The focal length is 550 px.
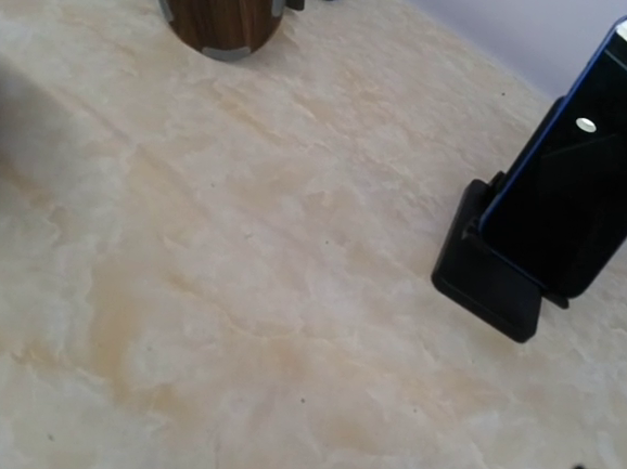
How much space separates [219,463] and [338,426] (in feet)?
0.185

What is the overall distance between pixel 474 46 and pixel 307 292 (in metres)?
0.442

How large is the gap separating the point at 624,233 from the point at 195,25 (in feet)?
0.969

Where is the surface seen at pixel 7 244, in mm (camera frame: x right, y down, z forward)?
(-136, 5, 227)

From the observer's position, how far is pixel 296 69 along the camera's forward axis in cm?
40.1

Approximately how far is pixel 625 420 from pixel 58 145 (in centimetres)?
36.3

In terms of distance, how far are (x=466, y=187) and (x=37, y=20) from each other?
316mm

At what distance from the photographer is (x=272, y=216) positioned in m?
0.299

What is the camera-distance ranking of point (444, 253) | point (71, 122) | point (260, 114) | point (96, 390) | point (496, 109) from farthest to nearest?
point (496, 109), point (260, 114), point (444, 253), point (71, 122), point (96, 390)

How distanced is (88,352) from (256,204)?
124 mm

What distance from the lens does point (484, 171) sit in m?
0.411

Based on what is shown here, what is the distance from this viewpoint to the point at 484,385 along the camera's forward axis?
0.281 meters

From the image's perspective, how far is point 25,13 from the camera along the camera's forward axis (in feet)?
1.081

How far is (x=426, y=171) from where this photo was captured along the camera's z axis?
0.382 m

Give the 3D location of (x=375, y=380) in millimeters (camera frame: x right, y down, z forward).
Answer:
(30, 70, 258)

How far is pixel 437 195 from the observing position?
36.8 centimetres

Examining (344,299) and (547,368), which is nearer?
(344,299)

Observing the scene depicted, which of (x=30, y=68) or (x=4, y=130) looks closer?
(x=4, y=130)

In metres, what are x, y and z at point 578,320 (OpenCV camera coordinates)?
(0.176, 0.057, 0.345)

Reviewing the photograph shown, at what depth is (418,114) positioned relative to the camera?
42.7cm

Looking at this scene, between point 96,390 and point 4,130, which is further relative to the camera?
point 4,130

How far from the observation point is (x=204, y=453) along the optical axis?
0.207 metres

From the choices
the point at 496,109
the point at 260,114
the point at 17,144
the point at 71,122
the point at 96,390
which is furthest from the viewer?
the point at 496,109
